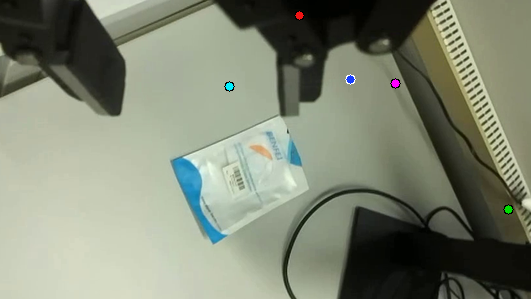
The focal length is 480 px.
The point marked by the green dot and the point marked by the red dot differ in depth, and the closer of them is the point marked by the red dot.
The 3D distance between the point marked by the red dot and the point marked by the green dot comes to 0.88 meters.
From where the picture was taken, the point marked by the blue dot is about 0.86 meters away.
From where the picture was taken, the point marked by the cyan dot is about 0.75 meters away.
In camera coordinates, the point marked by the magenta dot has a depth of 0.92 meters.
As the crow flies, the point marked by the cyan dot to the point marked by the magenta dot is 0.36 meters.
